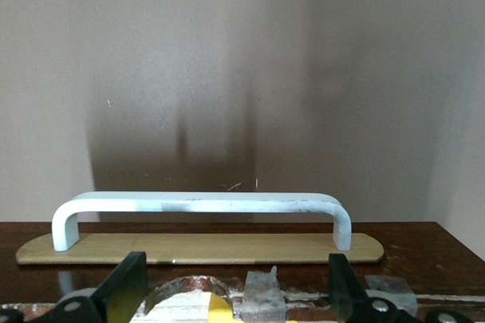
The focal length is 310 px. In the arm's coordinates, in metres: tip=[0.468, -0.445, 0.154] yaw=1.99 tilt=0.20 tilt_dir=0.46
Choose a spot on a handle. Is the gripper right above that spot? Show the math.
Handle: at (199, 202)
Spot straight below the gripper: (246, 160)
Gap right in the picture ≈ -0.025 m
Gap up in the picture ≈ 0.019 m (as if seen from straight overhead; perspective puts the point's pixel below the landing spot)
Picture right, in the arm's axes = (cos(yaw), sin(yaw)) = (cos(1.99), sin(1.99)) = (-0.407, 0.913)
Picture up, in the arm's axes = (-sin(yaw), cos(yaw)) = (-0.913, -0.407)
Move = gap right × picture right + gap up × picture up = -0.025 × (-0.407, 0.913) + 0.019 × (-0.913, -0.407) = (-0.007, -0.031) m
Target = tip + move = (0.468, -0.445) + (-0.007, -0.031) = (0.461, -0.476) m
Length of the move = √((-0.007)² + (-0.031)²) = 0.032 m
Lined up (within 0.02 m)? 0.032 ≥ 0.02, so no
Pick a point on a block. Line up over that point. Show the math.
Block: at (220, 315)
Spot straight below the gripper: (246, 160)
Gap right in the picture ≈ -0.008 m
Gap up in the picture ≈ -0.021 m
Picture right, in the arm's axes = (cos(yaw), sin(yaw)) = (cos(1.99), sin(1.99)) = (-0.407, 0.913)
Picture up, in the arm's axes = (-sin(yaw), cos(yaw)) = (-0.913, -0.407)
Move = gap right × picture right + gap up × picture up = -0.008 × (-0.407, 0.913) + (-0.021) × (-0.913, -0.407) = (0.022, 0.001) m
Target = tip + move = (0.468, -0.445) + (0.022, 0.001) = (0.490, -0.444) m
Length of the move = √(0.022² + 0.001²) = 0.022 m
Lined up to begin with (within 0.02 m)? 0.022 ≥ 0.02, so no
